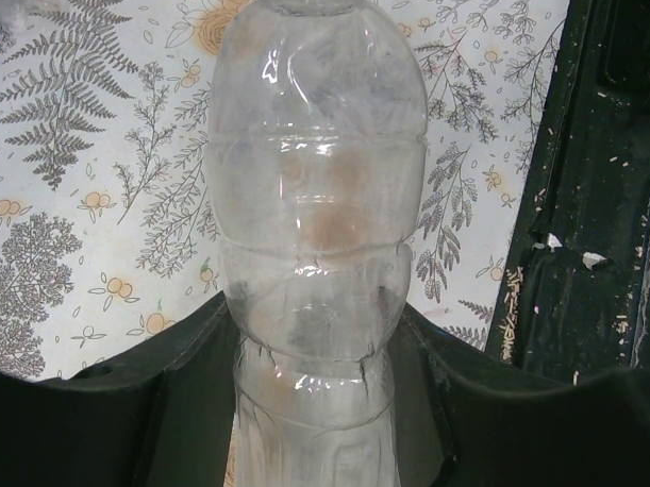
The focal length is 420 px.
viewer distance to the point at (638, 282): 0.269 m
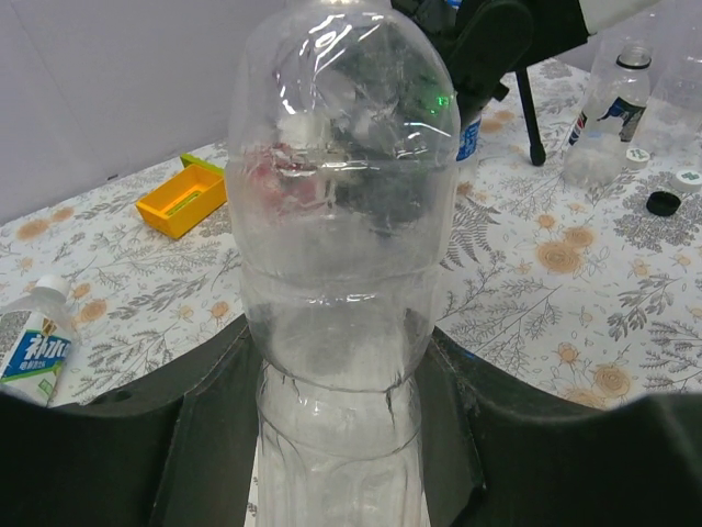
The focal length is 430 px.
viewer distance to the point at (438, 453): 0.101 m
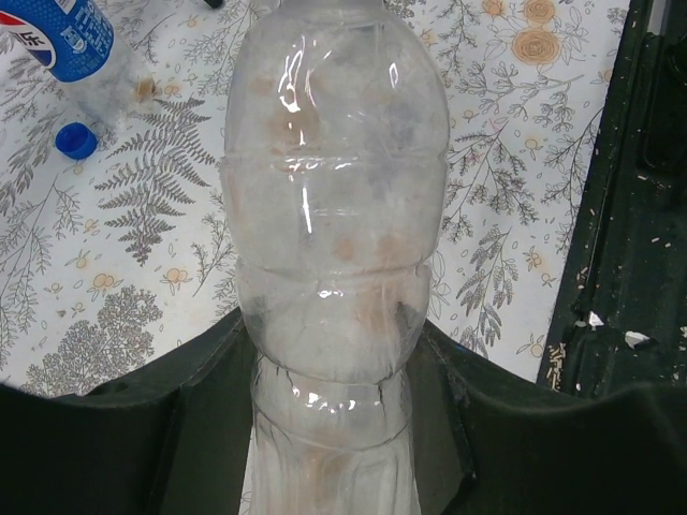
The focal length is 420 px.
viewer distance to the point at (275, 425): 0.109 m
